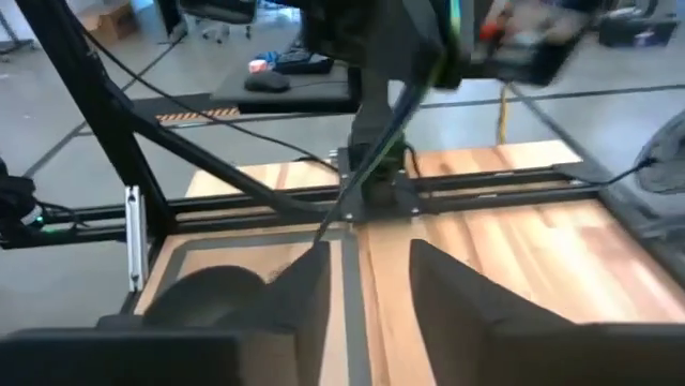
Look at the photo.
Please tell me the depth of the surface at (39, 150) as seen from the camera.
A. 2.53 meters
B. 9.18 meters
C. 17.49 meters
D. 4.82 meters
A.
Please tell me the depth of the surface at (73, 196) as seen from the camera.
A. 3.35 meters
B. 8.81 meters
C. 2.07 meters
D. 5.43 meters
C.
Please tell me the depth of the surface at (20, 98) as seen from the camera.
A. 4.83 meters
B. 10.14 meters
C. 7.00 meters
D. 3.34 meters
D.
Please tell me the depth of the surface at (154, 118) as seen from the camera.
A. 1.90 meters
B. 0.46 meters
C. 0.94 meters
B.
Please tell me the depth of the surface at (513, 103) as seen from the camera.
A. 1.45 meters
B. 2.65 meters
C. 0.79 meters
B.
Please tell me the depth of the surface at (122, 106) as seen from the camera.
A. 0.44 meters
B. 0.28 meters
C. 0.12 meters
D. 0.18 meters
A.
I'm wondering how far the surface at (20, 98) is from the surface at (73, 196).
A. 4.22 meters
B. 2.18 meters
B.
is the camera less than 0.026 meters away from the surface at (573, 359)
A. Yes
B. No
B.
